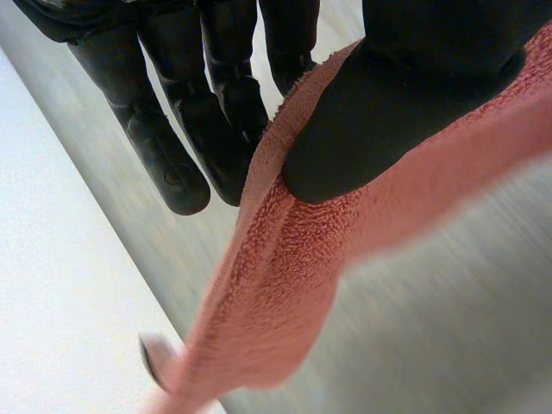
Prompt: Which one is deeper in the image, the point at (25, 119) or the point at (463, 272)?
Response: The point at (25, 119).

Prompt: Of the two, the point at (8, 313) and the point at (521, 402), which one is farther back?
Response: The point at (521, 402).

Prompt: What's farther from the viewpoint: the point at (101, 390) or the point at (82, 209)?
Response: The point at (82, 209).

